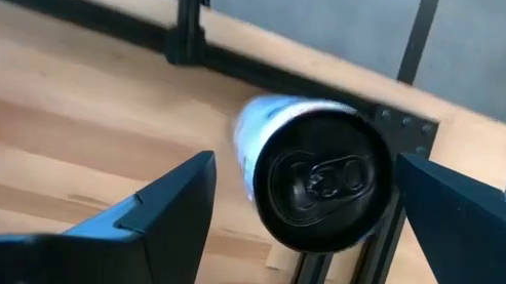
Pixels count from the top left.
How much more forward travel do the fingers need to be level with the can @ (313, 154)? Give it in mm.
8 millimeters
